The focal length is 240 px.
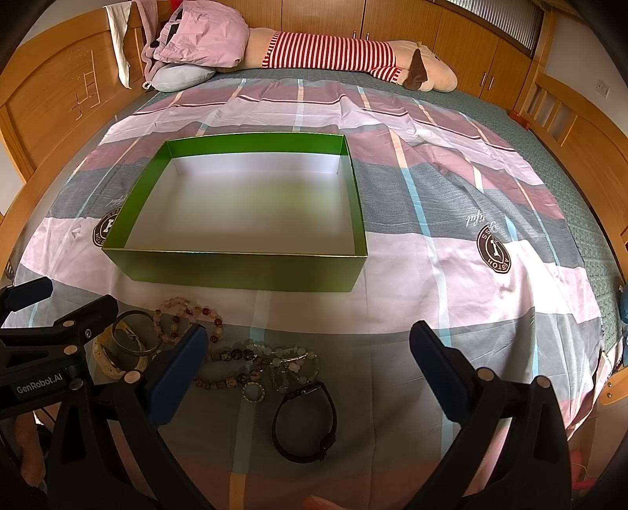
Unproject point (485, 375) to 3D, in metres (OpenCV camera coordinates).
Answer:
(0.062, 0.042, 0.061)

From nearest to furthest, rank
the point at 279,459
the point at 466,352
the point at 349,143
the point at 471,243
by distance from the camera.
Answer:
the point at 279,459 < the point at 466,352 < the point at 471,243 < the point at 349,143

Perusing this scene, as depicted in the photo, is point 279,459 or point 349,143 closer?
point 279,459

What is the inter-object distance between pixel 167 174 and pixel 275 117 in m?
0.281

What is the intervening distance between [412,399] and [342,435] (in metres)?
0.078

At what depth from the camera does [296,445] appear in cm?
17.1

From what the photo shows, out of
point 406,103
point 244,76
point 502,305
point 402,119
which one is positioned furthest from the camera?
point 244,76

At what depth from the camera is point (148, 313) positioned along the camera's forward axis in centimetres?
22.7

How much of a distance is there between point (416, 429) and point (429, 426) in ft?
0.051

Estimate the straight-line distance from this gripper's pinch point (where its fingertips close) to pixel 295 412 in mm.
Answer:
124

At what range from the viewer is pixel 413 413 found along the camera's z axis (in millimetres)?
188

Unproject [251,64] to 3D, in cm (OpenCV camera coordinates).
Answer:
(-23.0, -74.9, 70.7)

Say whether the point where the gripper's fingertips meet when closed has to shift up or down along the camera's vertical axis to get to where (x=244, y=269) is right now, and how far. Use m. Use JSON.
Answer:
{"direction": "up", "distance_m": 0.024}

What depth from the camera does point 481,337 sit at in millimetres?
231

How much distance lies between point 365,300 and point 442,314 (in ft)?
0.322

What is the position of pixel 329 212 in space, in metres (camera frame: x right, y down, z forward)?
(0.026, -0.058, 0.318)

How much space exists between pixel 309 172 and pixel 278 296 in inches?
8.07

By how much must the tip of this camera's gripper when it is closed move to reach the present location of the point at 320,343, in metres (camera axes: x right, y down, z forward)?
(0.009, 0.049, 0.099)

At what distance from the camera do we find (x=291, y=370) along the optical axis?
0.210 metres

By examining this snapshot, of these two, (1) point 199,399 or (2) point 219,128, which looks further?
(2) point 219,128

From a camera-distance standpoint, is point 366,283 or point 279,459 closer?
point 279,459

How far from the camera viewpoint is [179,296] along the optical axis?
0.793 ft

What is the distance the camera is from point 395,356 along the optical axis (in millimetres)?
222

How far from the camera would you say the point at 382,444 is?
17.1cm

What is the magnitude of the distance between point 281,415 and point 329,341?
0.290 ft

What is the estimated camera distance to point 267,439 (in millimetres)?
172

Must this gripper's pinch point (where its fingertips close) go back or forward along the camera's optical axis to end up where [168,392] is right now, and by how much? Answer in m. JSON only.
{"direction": "back", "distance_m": 0.064}
